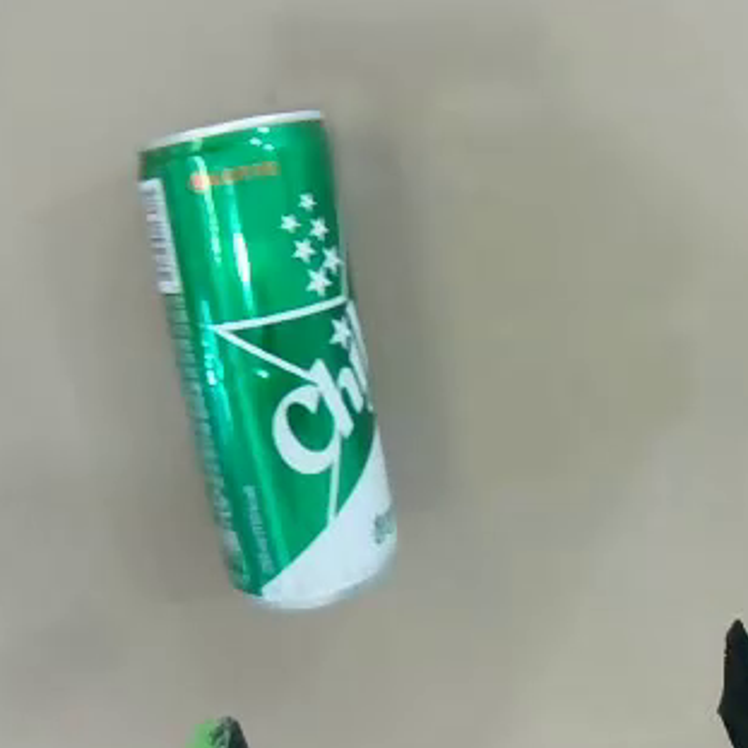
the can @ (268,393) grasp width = 4.9 cm
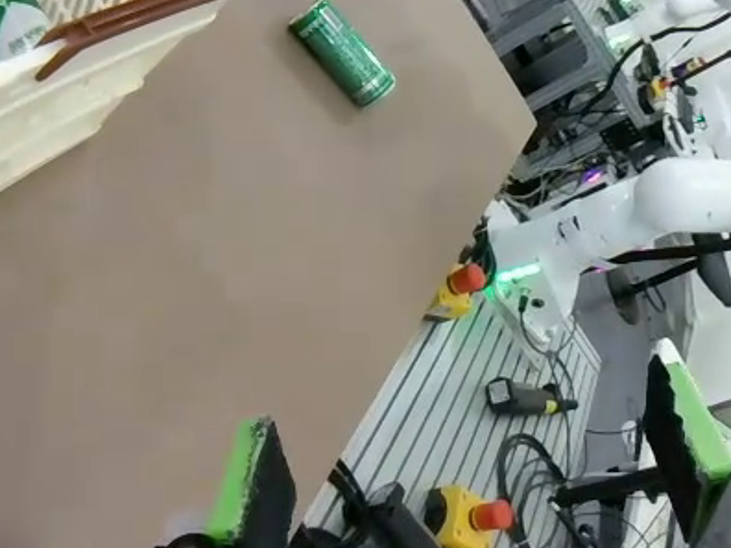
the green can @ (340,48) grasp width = 5.3 cm
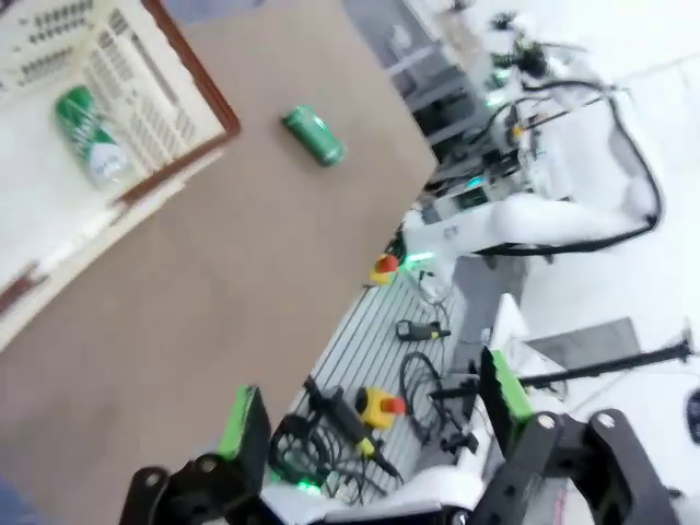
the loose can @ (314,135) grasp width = 5.7 cm
